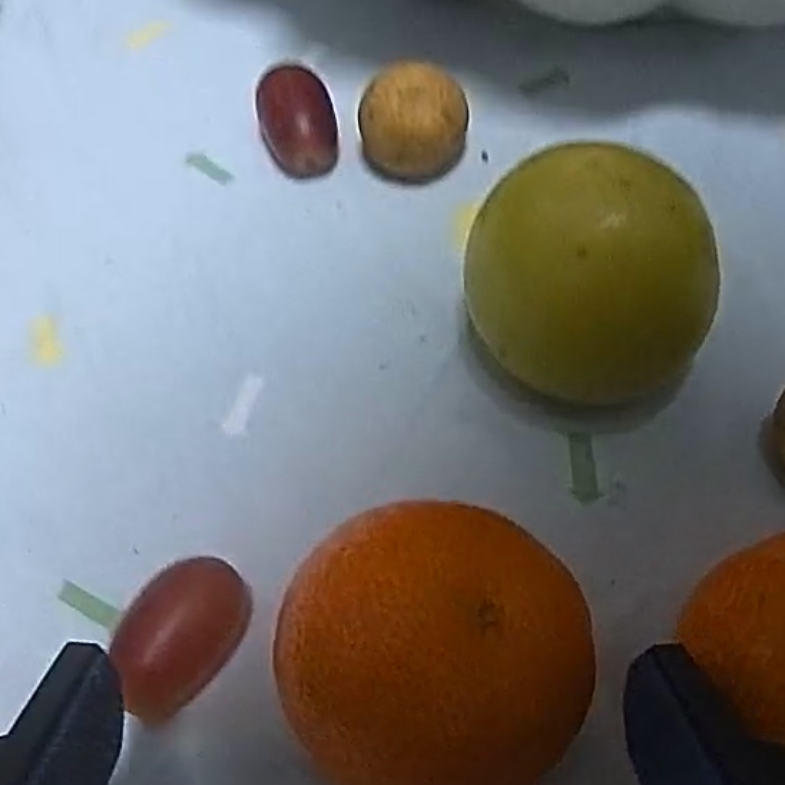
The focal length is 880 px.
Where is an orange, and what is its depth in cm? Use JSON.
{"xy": [433, 659], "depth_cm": 10.9}
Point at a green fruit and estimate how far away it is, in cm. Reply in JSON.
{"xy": [592, 272], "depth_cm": 13.8}
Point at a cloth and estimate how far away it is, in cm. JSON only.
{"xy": [3, 330], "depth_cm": 18.8}
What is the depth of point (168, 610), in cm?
14.0
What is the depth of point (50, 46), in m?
0.242
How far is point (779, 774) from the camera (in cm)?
8.2
